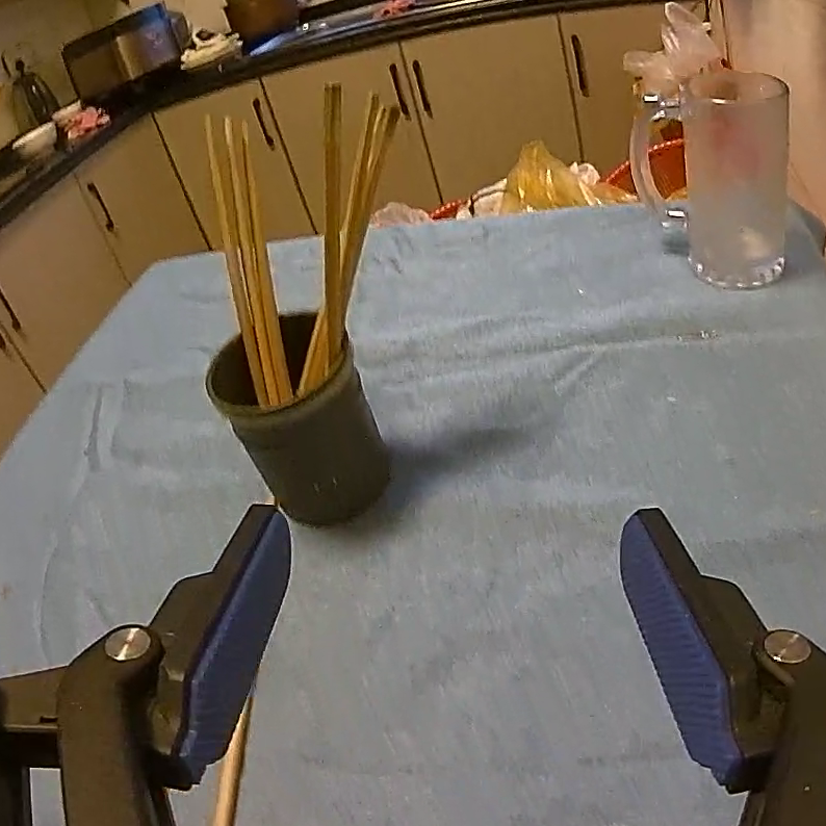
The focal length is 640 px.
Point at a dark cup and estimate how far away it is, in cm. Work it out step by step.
Location: (317, 450)
Edges: (249, 455), (362, 384)
Size in pixels = √((362 − 249)² + (455 − 384)²) = 133 px
Real size ≈ 7.2 cm
Distance from the camera = focal length × real size / size in pixels = 640 × 7.2 / 133 = 34.6 cm
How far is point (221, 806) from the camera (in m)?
0.232
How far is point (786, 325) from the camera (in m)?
0.405
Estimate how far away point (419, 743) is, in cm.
24.9
